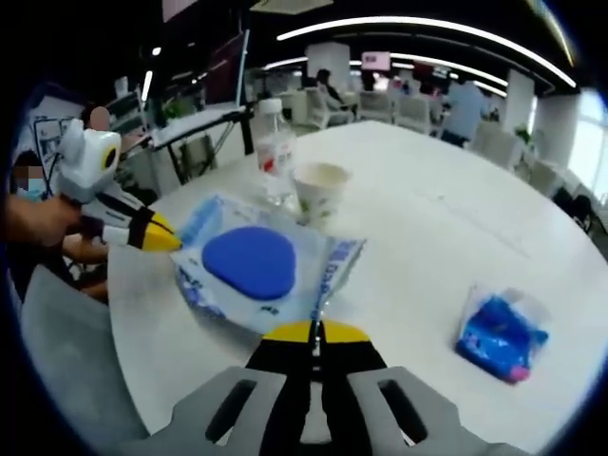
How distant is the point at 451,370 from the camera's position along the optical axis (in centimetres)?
13.0

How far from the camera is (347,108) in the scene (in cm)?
218.6

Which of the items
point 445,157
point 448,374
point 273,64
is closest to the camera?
point 448,374

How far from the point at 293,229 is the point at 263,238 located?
32 millimetres

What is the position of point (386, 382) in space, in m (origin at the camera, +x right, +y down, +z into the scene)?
(0.026, 0.054, 0.053)

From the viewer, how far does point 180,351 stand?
0.156 metres

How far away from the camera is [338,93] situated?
2.112 meters

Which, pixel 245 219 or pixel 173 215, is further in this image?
pixel 173 215

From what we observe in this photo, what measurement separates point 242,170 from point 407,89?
134.41 inches

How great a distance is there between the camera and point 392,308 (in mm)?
196

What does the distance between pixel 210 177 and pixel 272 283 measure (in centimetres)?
42.7

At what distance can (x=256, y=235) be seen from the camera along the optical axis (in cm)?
20.8

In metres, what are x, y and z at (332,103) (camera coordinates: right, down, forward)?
(0.235, -1.555, 2.079)

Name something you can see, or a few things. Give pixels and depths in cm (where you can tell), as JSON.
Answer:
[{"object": "blue packet", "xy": [503, 334]}, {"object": "cup", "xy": [318, 191], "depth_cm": 23.8}]

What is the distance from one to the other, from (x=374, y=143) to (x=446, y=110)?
222.5 cm

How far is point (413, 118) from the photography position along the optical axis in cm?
189.8

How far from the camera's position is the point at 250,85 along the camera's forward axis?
13.432ft

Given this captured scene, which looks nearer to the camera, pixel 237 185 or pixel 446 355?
pixel 446 355
